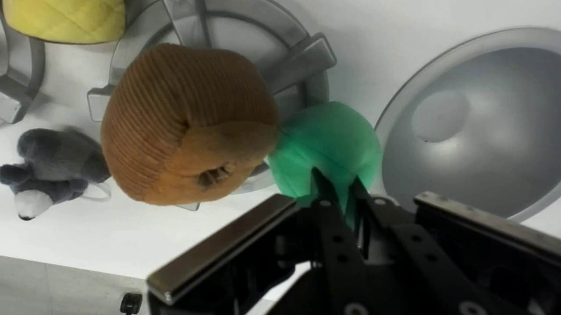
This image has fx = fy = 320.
<question>What 3D move in camera directions (left/right, up/down, forward/back) takes the brown plush toy near (191, 117) to the position of the round green plush toy near (328, 141)? A rough figure will do.</question>
<answer>Right 56 mm / down 7 mm / forward 37 mm.</answer>
<question>width of the brown plush toy near (191, 117) more than 50 mm? Return a boolean.</question>
<answer>True</answer>
